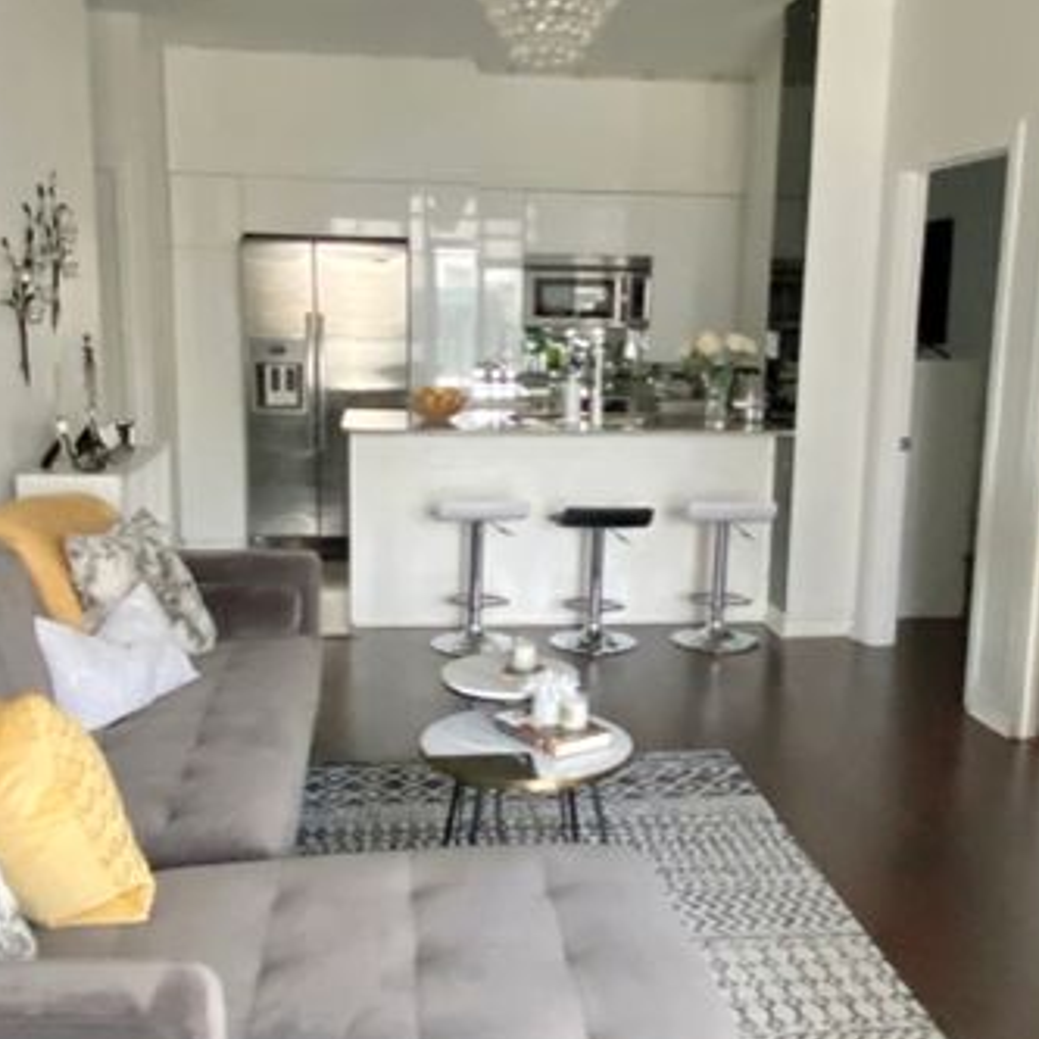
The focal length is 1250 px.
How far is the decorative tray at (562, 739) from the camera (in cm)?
267.8
